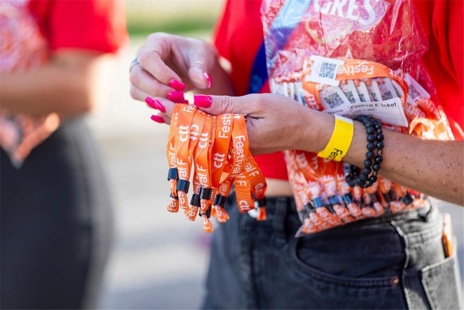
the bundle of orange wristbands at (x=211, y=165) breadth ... 3 inches.
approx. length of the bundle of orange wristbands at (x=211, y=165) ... 4 inches.
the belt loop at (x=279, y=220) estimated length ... 2 inches.
